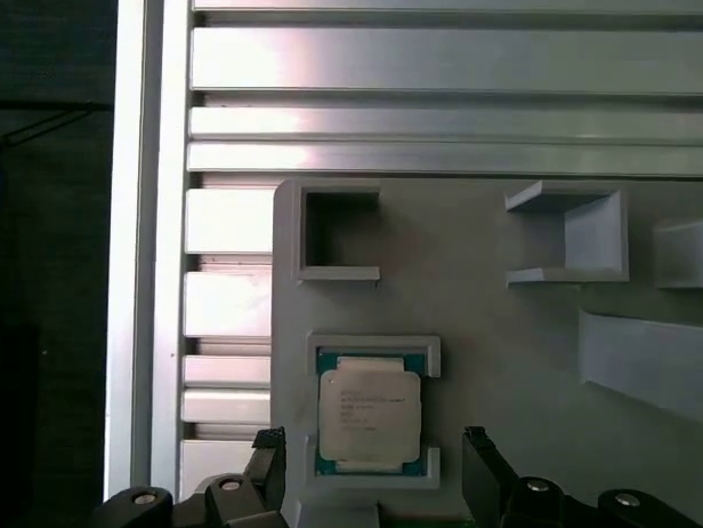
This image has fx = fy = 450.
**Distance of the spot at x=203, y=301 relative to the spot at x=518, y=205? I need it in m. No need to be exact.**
Looks like 0.15 m.

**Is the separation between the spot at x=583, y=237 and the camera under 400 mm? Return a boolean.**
true

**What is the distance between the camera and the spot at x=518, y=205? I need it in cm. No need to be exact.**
It's 20 cm away.

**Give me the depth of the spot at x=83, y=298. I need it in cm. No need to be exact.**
It's about 106 cm away.

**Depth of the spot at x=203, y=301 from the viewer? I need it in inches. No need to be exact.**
The camera is 8 in from the spot at x=203, y=301.

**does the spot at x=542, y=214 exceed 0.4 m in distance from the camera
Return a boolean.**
false

